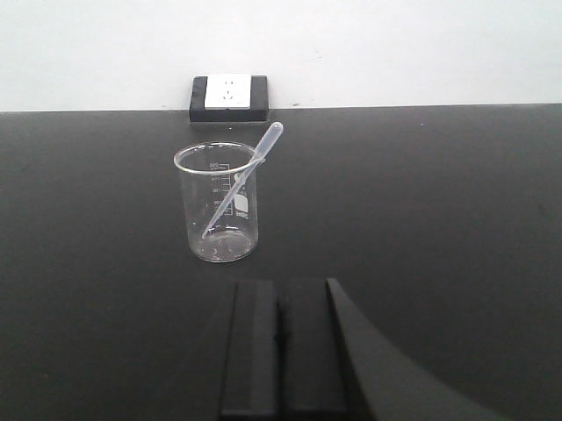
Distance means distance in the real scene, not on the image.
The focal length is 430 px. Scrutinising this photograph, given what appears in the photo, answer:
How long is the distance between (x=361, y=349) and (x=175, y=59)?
860 millimetres

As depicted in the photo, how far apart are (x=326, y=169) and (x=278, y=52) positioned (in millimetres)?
350

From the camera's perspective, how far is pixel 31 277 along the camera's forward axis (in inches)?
15.95

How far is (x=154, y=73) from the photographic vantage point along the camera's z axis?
0.870 meters

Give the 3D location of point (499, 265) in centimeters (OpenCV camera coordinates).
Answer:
(19.5, 6.1, 39.0)

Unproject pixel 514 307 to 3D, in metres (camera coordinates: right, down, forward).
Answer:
(0.181, 0.086, 0.340)

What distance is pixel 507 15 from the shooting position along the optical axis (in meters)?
0.798

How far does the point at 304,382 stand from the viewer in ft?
0.264

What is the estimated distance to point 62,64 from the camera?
0.866 metres

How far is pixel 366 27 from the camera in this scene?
0.818m

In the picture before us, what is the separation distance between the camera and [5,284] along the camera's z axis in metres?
0.397

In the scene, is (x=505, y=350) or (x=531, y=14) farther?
(x=531, y=14)

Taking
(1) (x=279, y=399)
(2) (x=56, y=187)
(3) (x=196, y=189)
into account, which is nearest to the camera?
(1) (x=279, y=399)

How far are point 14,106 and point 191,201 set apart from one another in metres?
0.735

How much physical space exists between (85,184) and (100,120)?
11.90 inches

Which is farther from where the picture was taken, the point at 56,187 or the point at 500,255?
the point at 56,187

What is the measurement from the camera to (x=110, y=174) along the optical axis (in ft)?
2.017

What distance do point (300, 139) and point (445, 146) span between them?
0.741 feet

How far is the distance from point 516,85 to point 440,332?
711 mm

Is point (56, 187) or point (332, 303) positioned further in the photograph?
point (56, 187)

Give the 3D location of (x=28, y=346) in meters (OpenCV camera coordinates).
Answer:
(-0.189, 0.112, 0.329)

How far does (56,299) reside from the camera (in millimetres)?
375

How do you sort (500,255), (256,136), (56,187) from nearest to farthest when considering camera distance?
(500,255), (56,187), (256,136)
